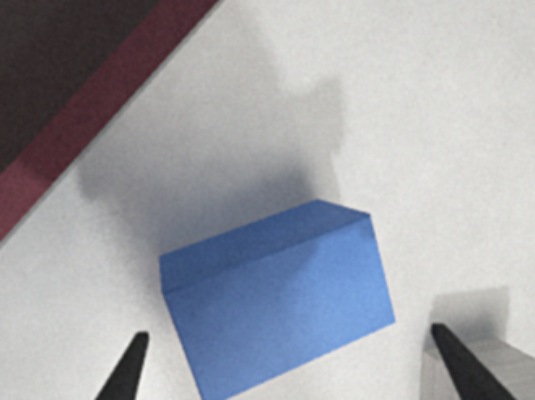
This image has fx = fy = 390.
### For alignment with the block near <524, 382>, would you move the gripper left or right?
right

### Within 5 cm, is the end effector aimed at the spot at <239, 337>? Answer yes or no.
yes

### Starting from the current fingertip position, how should the arm move in the gripper frame to reach the spot at <277, 273> in centimetres?
left 0.3 cm, up 0.3 cm, forward 2.4 cm

### In this image, is the block near <275, 295> less than 4.9 cm from the tips of the fingers? Answer yes or no.
yes

### Estimate how far from the lens the block near <524, 382> is. Give it in centimetres.
approximately 19.0 cm

